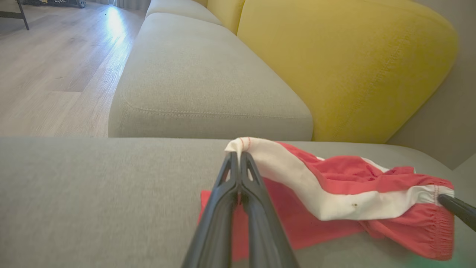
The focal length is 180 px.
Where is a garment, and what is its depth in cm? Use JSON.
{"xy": [341, 196], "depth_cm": 18.5}
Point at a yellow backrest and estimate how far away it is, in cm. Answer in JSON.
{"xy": [361, 53], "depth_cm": 47.6}
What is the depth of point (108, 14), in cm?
213.0
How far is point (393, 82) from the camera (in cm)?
45.8
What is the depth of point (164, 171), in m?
0.223
